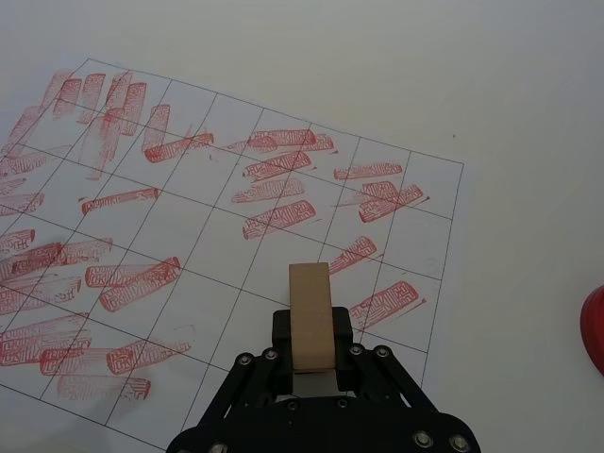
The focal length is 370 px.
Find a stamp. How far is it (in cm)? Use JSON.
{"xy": [164, 273], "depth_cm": 19.6}
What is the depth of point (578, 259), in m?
0.202
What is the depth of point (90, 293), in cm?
19.0
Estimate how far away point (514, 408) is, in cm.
17.2
